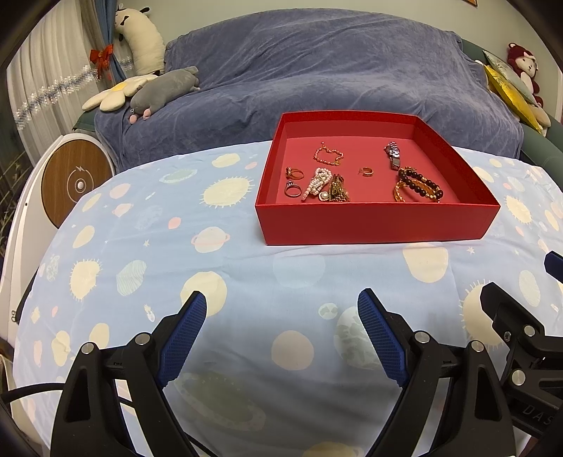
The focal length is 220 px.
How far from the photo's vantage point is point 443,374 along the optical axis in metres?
0.05

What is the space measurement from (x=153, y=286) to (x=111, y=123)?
1.14m

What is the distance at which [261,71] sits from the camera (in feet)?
2.99

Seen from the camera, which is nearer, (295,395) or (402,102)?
(295,395)

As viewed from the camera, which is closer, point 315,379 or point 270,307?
point 315,379

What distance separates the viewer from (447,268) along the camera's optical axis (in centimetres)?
15.8

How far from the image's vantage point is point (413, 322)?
0.443ft

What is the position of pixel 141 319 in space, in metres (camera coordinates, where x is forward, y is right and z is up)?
(0.162, -0.132, -0.078)

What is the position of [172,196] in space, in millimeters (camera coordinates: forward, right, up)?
(288, -163, 59)

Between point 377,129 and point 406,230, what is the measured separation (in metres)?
0.24

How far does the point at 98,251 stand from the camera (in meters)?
0.23

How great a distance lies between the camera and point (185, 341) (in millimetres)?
81

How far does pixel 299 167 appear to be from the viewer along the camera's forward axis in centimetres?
28.9

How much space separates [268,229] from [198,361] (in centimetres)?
12.4

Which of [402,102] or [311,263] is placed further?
[402,102]

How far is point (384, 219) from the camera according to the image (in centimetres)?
16.5

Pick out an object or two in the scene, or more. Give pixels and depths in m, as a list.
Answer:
- planet-print cloth [158, 246]: 0.223 m

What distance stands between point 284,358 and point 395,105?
0.86 m
